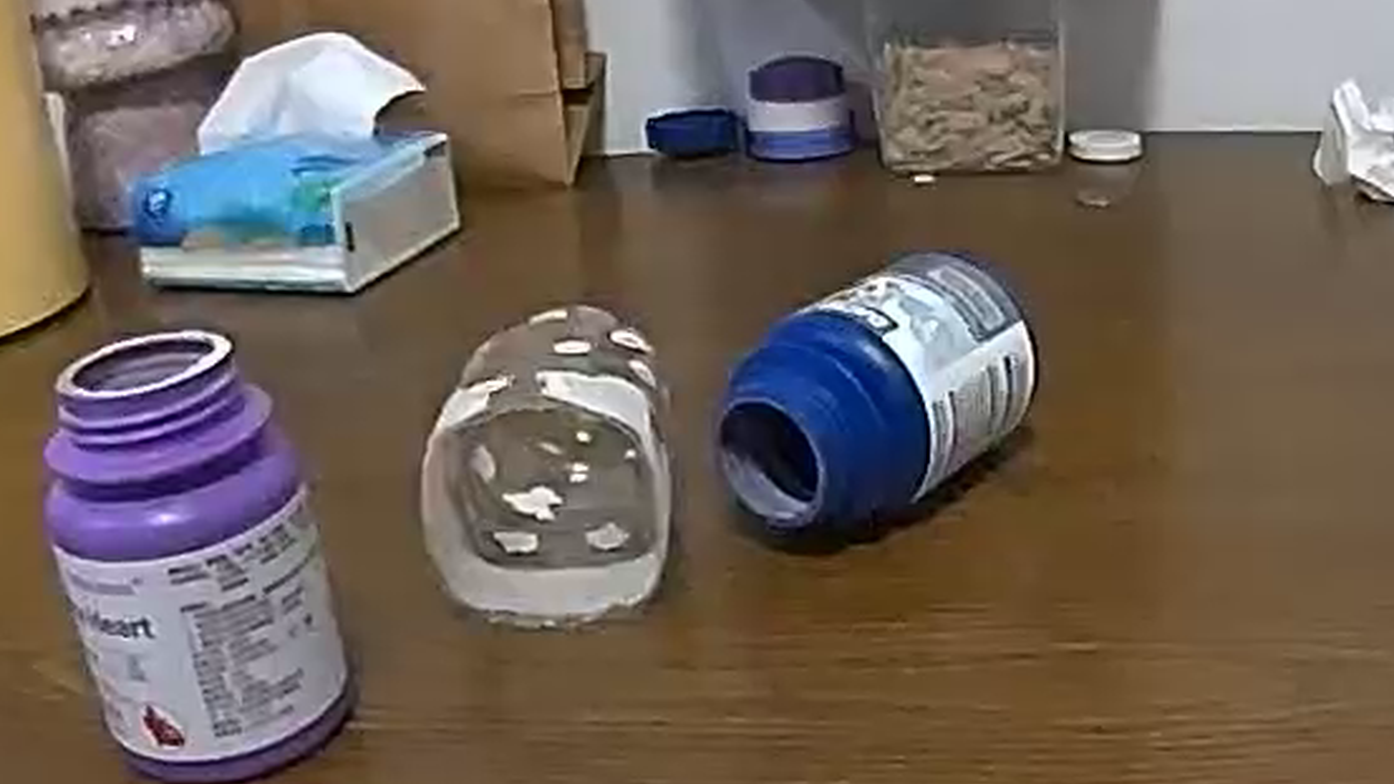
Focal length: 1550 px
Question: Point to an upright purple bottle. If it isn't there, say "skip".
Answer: <200, 560>

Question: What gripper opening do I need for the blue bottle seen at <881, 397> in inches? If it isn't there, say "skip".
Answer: around 2.5in

